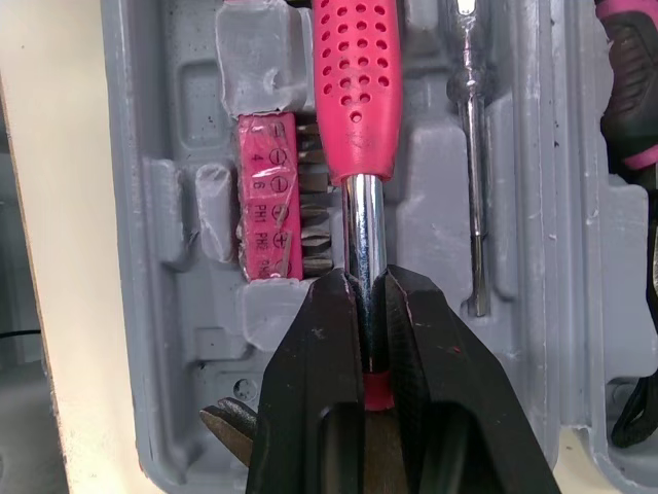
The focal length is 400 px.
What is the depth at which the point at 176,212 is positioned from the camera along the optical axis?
120 mm

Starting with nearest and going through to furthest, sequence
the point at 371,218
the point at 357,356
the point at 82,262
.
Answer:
the point at 357,356
the point at 371,218
the point at 82,262

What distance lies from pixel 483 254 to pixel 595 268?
0.028 meters

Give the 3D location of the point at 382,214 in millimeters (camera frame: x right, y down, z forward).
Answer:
(13, -9, 101)

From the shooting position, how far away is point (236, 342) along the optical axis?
0.123 metres

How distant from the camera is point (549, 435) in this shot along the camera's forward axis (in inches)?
4.24

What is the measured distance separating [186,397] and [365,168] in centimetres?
9.0

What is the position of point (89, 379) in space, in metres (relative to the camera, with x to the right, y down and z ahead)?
(-0.087, 0.047, 0.144)

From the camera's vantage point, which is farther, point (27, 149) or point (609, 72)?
point (27, 149)

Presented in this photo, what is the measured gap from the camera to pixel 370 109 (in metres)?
0.097

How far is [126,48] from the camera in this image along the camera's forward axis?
11.4 centimetres

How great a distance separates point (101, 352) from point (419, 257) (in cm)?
11.6

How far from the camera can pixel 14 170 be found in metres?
0.143

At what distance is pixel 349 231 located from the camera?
10.0 centimetres

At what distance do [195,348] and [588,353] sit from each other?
0.113m

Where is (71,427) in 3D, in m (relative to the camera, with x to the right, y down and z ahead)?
(-0.095, 0.065, 0.146)

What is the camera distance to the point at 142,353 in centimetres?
11.6

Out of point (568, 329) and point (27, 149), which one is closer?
point (568, 329)

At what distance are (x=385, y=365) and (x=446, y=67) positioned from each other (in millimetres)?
83

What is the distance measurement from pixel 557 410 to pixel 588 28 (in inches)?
3.97

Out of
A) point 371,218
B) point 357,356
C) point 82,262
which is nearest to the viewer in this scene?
point 357,356

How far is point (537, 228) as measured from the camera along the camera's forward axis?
4.13 inches
